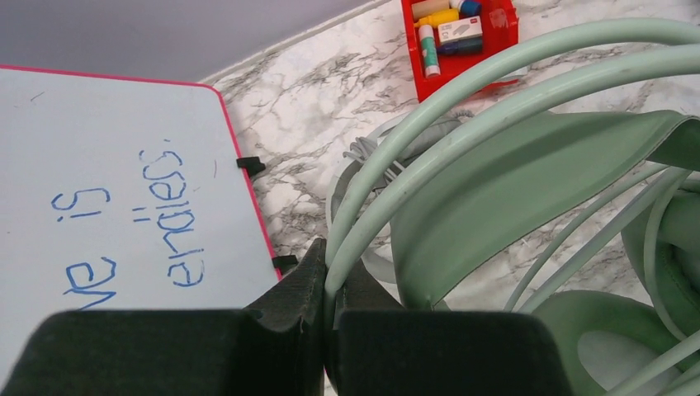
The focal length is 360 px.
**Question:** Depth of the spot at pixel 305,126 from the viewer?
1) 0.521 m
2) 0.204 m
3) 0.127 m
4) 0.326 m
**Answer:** 1

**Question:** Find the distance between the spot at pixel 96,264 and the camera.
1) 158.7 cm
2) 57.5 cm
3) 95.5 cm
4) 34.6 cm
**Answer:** 4

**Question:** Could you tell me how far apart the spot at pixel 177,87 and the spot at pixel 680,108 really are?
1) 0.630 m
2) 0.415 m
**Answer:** 1

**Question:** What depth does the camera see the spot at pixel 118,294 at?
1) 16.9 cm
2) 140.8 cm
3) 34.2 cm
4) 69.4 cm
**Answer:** 3

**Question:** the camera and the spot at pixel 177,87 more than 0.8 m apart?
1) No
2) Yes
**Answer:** 1

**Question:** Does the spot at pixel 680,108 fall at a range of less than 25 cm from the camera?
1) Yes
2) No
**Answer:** 2

